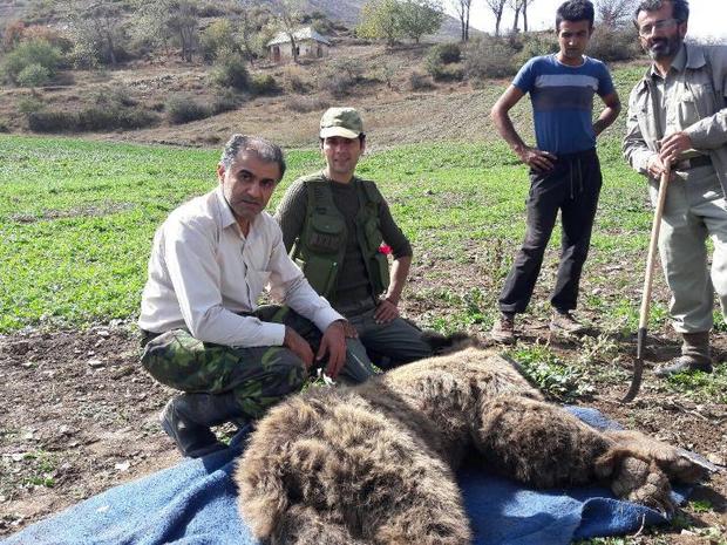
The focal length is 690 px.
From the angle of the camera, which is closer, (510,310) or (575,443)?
(575,443)

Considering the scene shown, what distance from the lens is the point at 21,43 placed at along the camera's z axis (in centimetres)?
6575

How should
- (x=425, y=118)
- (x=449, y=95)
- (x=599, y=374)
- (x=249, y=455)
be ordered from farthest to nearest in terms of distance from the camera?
(x=449, y=95)
(x=425, y=118)
(x=599, y=374)
(x=249, y=455)

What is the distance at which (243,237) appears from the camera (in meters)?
3.94

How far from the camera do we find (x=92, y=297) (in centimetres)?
782

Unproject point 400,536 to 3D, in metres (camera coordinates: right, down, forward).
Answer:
(0.14, 1.01, 2.67)

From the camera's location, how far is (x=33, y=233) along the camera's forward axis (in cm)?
1202

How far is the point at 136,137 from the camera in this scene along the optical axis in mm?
39938

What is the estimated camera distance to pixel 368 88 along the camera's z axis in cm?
4803

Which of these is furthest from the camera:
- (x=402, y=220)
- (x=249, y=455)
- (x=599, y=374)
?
(x=402, y=220)

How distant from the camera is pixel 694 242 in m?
4.95

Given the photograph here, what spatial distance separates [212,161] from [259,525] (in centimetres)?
2574

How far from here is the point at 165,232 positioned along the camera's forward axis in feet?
12.5

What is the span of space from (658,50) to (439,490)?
3.49m

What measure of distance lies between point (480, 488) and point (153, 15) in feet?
265

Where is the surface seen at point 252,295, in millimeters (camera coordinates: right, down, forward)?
(-652, 138, 4090)

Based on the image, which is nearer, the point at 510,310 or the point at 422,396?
the point at 422,396

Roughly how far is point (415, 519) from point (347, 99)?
44966mm

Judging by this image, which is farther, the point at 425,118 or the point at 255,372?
the point at 425,118

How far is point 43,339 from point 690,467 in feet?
18.4

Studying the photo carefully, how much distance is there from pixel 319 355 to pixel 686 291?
2.78 meters

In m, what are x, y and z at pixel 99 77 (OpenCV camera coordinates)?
(-23.08, -16.99, 60.66)

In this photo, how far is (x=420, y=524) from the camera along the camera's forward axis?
2691 millimetres
